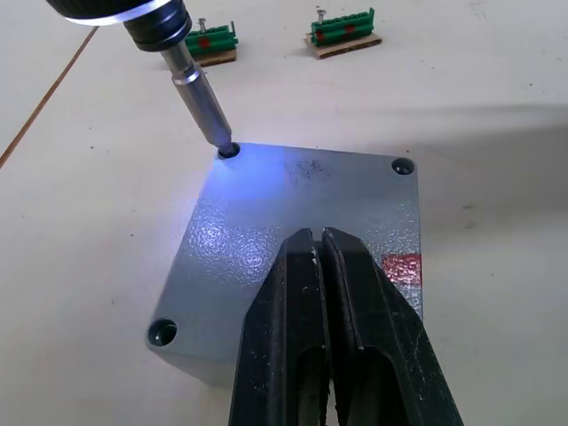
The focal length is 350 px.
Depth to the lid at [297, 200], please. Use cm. It's roughly 11.5cm from the lens.
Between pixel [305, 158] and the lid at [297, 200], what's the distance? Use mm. I'd say 18mm.
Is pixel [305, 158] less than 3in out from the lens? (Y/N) N
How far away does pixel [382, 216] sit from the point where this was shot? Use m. Somewhere near 0.111m.
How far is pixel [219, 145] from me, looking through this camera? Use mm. The depth is 123mm.
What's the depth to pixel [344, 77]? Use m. Estimated at 0.236m.
